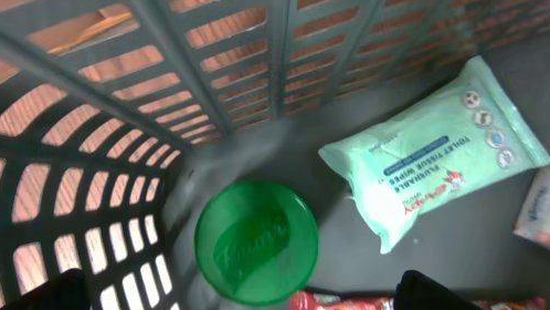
For a 14 centimeters opening, is the green lid at 256,225 narrow enough? Return JSON.
Answer:
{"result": true}
Tell me how far into the scene the teal wipes packet at 458,142 sits, measured from the camera. Report lengths in cm. Return JSON.
Answer:
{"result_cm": 23.7}
How far back from the lens is the green lid at 256,225? Report lengths in cm. Return JSON.
Answer:
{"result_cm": 18.4}
